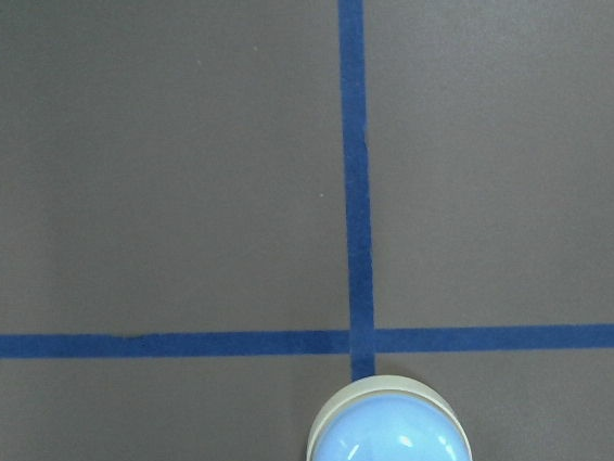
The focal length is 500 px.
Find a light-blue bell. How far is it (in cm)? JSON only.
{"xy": [389, 444], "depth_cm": 17.1}
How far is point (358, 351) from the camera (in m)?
0.206
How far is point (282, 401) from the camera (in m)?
0.206
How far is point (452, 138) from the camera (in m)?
0.204
